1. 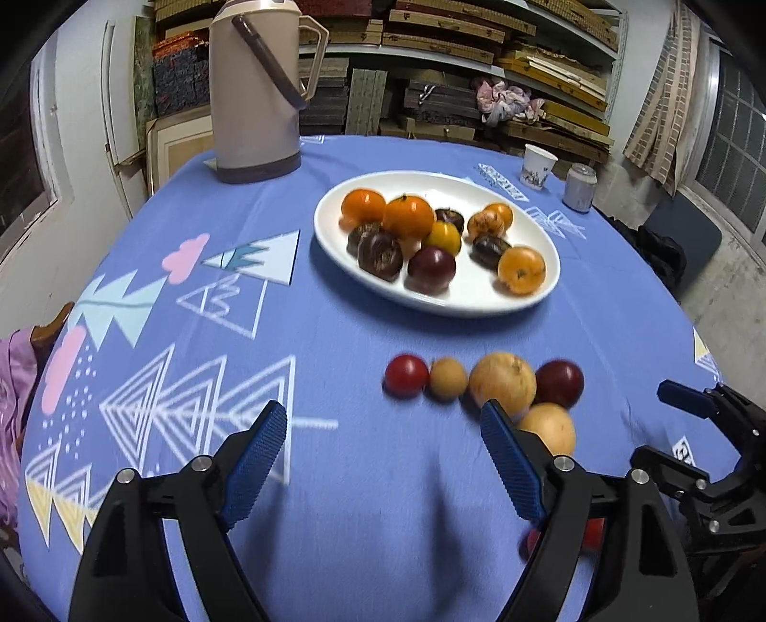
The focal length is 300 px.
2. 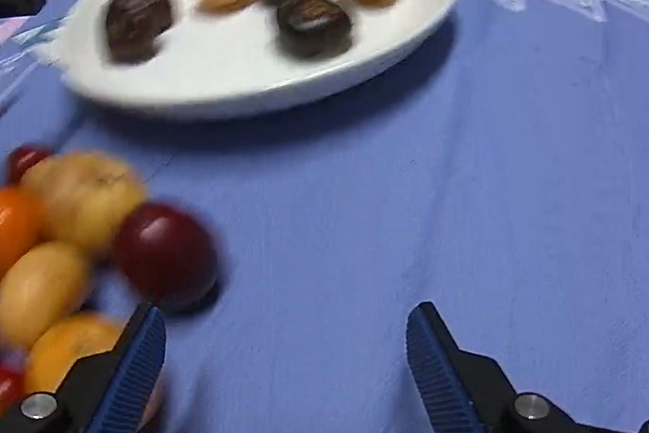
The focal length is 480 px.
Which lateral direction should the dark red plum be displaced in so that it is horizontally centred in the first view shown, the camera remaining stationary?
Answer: Left.
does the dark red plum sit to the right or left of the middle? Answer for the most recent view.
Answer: Left.
